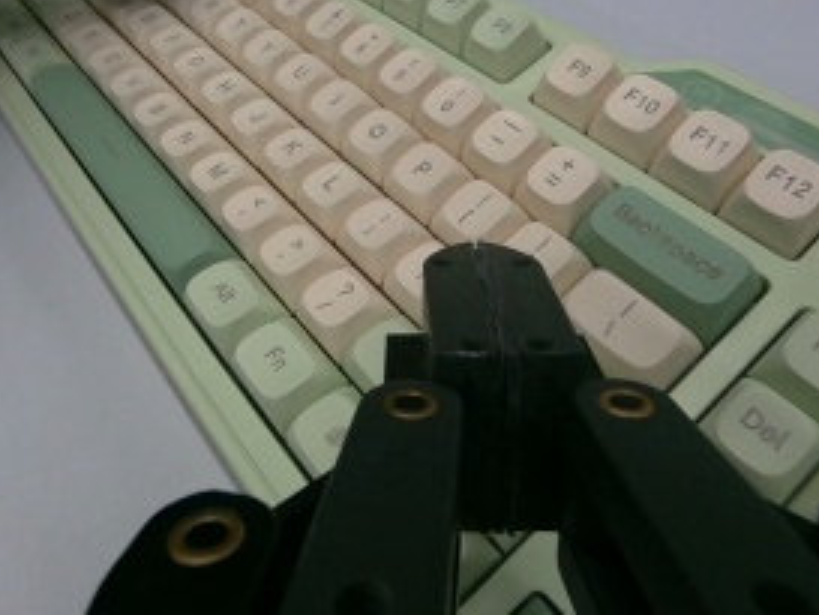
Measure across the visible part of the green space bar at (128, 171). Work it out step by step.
Actual size ≈ 1.6 cm
Endpoints: (104, 192), (150, 153)
Size in the image = √((150 − 104)² + (192 − 153)²) = 60 px
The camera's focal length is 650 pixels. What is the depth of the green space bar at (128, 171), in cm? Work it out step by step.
Distance from the camera = focal length × actual size / size in the image = 650 × 1.6 / 60 = 17.3 cm
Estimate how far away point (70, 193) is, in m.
0.189
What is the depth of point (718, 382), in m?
0.123
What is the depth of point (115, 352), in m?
0.180
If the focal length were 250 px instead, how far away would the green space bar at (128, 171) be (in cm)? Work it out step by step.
Distance from the camera = focal length × actual size / size in the image = 250 × 1.6 / 60 = 6.7 cm
